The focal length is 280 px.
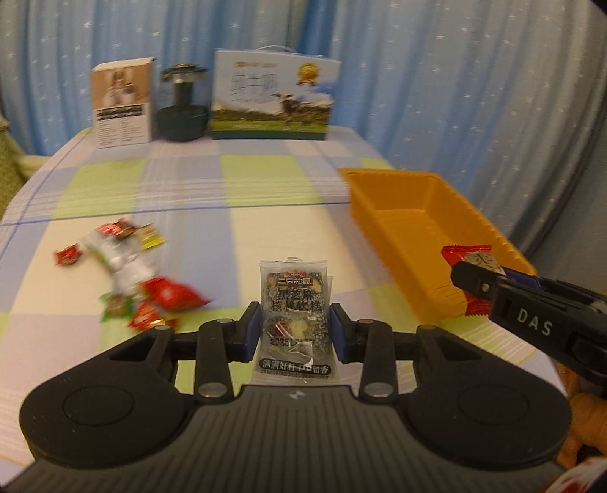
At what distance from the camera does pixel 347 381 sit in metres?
0.225

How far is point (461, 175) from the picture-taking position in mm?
959

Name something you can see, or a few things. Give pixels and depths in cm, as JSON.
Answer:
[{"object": "orange tray", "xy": [383, 193], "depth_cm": 43.9}, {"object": "large blue gift box", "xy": [273, 96], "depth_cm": 55.5}, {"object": "dark green lamp-like jar", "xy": [184, 104], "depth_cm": 52.8}, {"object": "red candy", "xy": [461, 251], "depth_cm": 18.5}]

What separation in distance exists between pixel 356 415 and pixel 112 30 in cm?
109.7

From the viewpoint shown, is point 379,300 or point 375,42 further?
point 375,42

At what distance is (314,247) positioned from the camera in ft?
1.192

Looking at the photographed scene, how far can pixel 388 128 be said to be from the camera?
2.705ft

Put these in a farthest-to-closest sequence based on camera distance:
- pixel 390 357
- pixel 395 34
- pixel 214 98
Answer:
pixel 395 34 → pixel 214 98 → pixel 390 357

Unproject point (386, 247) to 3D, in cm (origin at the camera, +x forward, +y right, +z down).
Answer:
(33.0, 10.8, 0.9)

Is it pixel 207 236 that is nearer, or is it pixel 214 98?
pixel 207 236

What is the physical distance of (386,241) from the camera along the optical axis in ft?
1.054

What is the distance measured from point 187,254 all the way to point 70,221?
0.208 metres

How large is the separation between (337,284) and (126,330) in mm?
235

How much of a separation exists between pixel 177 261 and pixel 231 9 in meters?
0.789

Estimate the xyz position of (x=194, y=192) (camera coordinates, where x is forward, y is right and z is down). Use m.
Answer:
(0.416, -0.158, -0.074)

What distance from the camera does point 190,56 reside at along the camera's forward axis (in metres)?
0.684

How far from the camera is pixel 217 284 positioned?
29.6cm

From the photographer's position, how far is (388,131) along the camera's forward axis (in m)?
0.829
